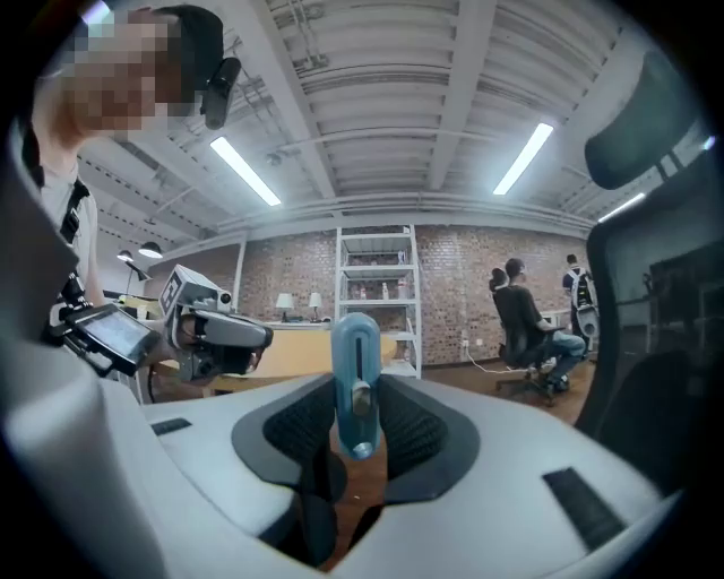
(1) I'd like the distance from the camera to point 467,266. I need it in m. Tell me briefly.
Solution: It's roughly 2.41 m from the lens.
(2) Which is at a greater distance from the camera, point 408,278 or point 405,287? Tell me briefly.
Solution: Point 408,278, it's more distant.
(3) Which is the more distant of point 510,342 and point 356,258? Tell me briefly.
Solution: That's point 356,258.
